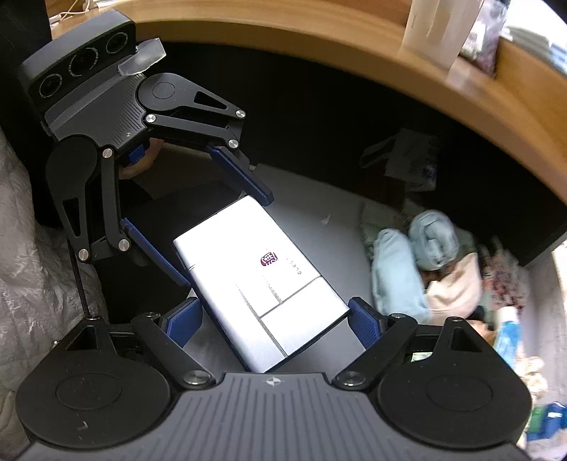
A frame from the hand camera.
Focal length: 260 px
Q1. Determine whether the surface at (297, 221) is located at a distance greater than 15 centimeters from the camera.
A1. yes

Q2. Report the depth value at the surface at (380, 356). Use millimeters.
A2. 65 millimeters

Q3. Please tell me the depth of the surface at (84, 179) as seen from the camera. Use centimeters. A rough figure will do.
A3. 12 centimeters

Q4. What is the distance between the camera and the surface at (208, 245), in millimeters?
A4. 140 millimeters

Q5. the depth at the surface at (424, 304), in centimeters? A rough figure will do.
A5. 19 centimeters

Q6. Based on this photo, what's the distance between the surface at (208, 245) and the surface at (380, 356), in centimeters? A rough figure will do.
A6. 10 centimeters

